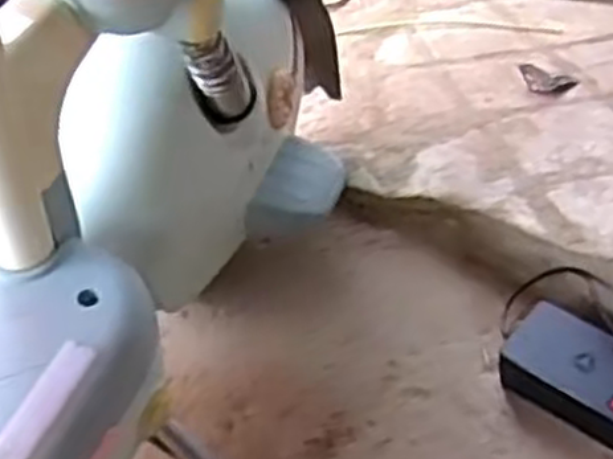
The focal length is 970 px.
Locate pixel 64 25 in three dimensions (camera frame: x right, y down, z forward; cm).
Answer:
(-18.3, -15.6, 76.3)

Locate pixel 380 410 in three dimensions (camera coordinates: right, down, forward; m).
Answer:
(0.080, 0.192, 1.039)

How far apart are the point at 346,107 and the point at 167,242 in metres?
0.470

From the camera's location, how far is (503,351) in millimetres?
1013

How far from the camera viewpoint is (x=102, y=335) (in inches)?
31.23

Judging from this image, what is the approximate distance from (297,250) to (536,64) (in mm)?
409

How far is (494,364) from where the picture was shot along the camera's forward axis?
1035 millimetres

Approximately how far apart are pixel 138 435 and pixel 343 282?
38.7 cm

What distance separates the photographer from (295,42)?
1126 millimetres

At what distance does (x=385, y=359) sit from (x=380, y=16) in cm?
63.4

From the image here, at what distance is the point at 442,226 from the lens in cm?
113.6

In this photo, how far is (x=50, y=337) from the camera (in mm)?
794

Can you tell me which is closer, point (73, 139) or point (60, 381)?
point (60, 381)

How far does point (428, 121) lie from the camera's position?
4.162 ft

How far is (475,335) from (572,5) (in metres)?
0.568

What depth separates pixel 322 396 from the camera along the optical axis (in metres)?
1.069

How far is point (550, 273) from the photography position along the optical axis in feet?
3.475

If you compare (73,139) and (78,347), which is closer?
(78,347)

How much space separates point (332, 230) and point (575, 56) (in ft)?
1.350

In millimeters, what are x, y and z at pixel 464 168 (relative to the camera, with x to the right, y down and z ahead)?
(189, -73, 1155)
